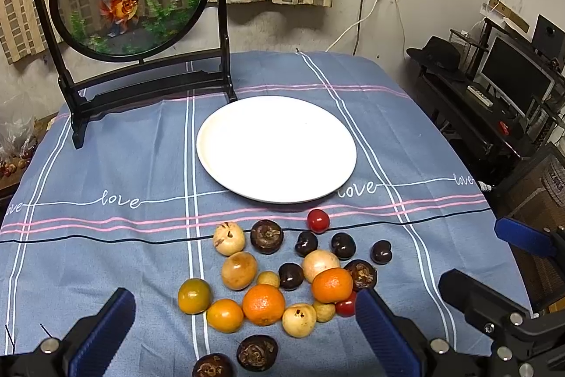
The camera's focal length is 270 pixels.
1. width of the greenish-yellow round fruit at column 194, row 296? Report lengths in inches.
Maybe 1.5 in.
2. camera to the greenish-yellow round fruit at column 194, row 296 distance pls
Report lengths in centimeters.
Its depth is about 27.9 cm.
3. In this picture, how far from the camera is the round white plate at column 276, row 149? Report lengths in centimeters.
Estimated at 44.2 cm.
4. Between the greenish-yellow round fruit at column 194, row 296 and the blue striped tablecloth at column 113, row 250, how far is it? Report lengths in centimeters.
roughly 14.4 cm
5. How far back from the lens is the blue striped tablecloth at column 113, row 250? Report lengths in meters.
That's 0.338 m.
